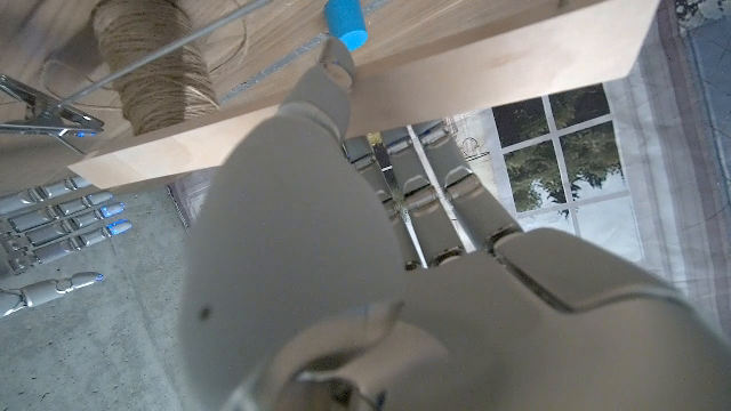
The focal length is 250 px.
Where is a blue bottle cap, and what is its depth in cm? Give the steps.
Location: (346, 23)
Endpoints: (328, 28), (363, 21)
Apparent size = sqrt((363 - 328)**2 + (28 - 21)**2) = 36 px
True size ~ 3.9 cm
Depth = focal length * true size / apparent size = 250 * 3.9 / 36 = 27.1 cm
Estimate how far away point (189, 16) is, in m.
0.221
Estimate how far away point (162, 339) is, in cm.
82.8
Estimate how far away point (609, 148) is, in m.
0.434
